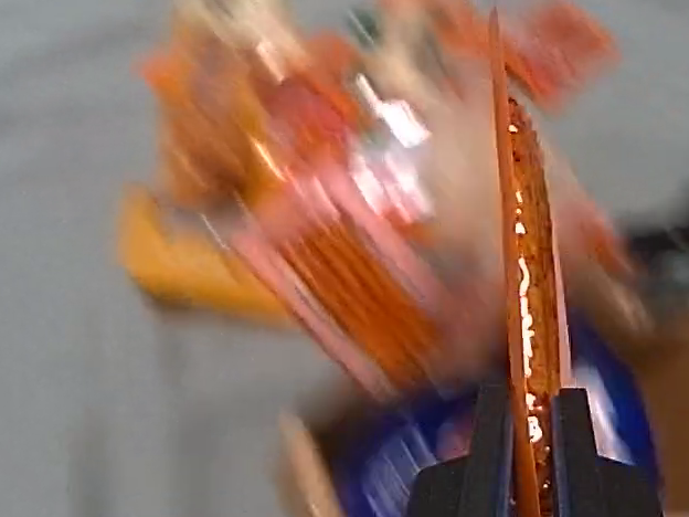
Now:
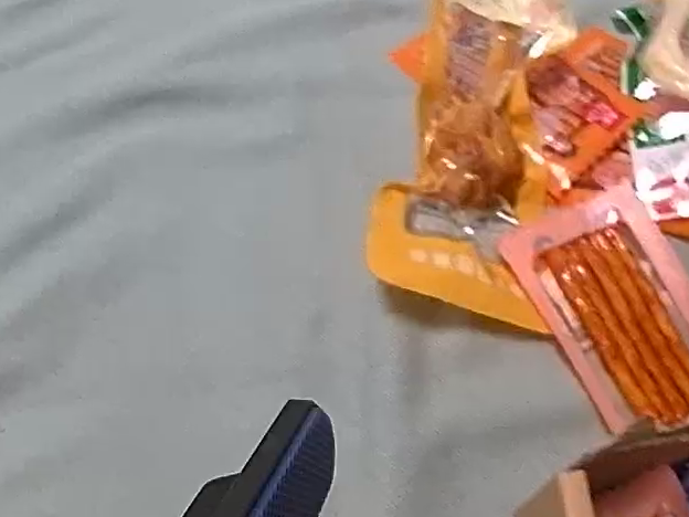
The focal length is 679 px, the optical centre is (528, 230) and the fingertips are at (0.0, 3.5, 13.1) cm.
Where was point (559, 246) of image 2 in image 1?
[290, 238]
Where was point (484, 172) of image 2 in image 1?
[222, 177]
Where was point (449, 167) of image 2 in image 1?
[191, 174]
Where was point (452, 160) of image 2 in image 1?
[194, 168]
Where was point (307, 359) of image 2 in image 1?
[78, 355]
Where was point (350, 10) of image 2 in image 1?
[110, 31]
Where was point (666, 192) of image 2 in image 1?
[385, 185]
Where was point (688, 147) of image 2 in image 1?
[407, 143]
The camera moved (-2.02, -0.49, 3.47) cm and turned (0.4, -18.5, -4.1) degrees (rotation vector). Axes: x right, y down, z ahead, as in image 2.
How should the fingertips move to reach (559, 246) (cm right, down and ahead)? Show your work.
In image 1: (290, 238)
Lens distortion: too large to triangulate
Depth by eye ~ 26.2 cm
Right of the camera = (x - centre x) * depth / focal length = (559 - 528) * 26.2 / 679 = 1.2 cm
Down from the camera = (y - centre y) * depth / focal length = (246 - 230) * 26.2 / 679 = 0.6 cm
Offset = (right, down, depth) - fingertips = (1.2, 0.6, 26.2) - (0.0, 3.5, 13.1) = (1.2, -2.9, 13.1) cm
Would closing now pinch that exact spot? no
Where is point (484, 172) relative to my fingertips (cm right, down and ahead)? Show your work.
In image 1: (222, 177)
Lens distortion: too large to triangulate
Depth by eye ~ 26.1 cm
Right of the camera = (x - centre x) * depth / focal length = (484 - 528) * 26.1 / 679 = -1.7 cm
Down from the camera = (y - centre y) * depth / focal length = (172 - 230) * 26.1 / 679 = -2.2 cm
Offset = (right, down, depth) - fingertips = (-1.7, -2.2, 26.1) - (0.0, 3.5, 13.1) = (-1.7, -5.7, 13.0) cm
Would closing now pinch that exact spot? no
